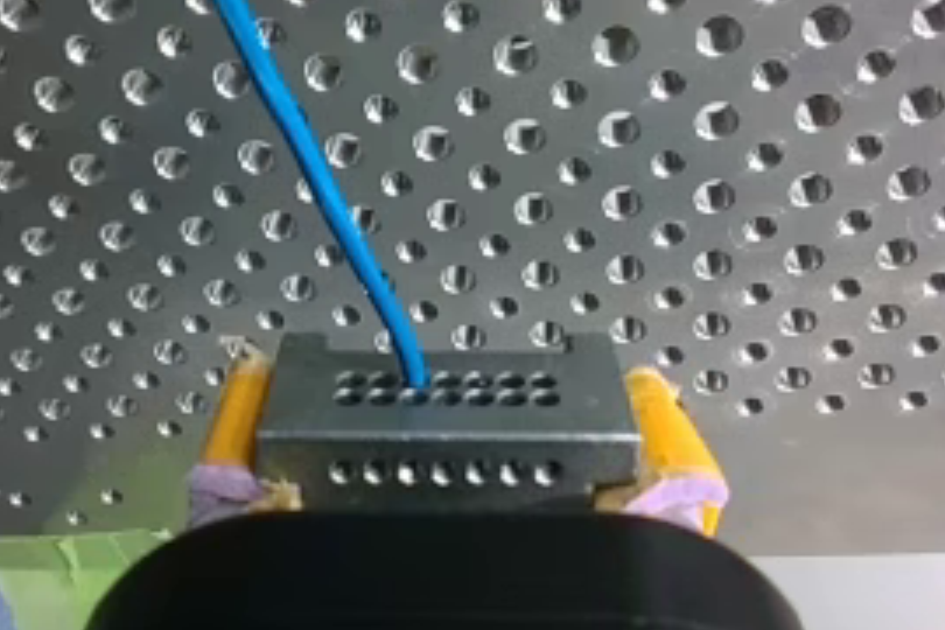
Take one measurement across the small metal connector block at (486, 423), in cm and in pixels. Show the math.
Physical size: about 4.0 cm
Edges: (260, 423), (635, 423)
Apparent size = 635 - 260 = 375 px
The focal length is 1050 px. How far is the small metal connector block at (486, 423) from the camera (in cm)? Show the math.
Depth = focal length * physical size / apparent size = 1050 * 4.0 / 375 = 11.2 cm
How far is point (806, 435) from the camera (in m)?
0.28
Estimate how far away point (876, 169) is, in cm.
22.6
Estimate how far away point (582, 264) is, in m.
0.25
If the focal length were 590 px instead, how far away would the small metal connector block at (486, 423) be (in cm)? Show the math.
Depth = focal length * physical size / apparent size = 590 * 4.0 / 375 = 6.3 cm
